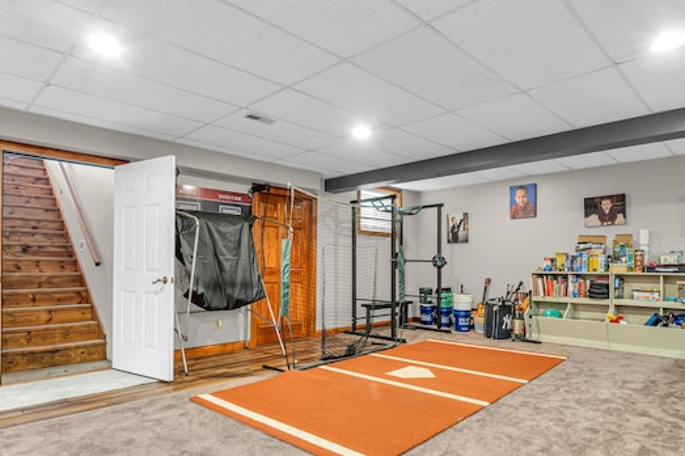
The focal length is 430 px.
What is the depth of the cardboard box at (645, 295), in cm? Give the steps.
Endpoints: (632, 294), (659, 296)
True size ≈ 34.2 cm
Size in pixels = sqrt((659 - 632)^2 + (296 - 294)^2) = 27 px
Distance from the camera = focal length * true size / size in pixels = 430 * 34.2 / 27 = 544.7 cm
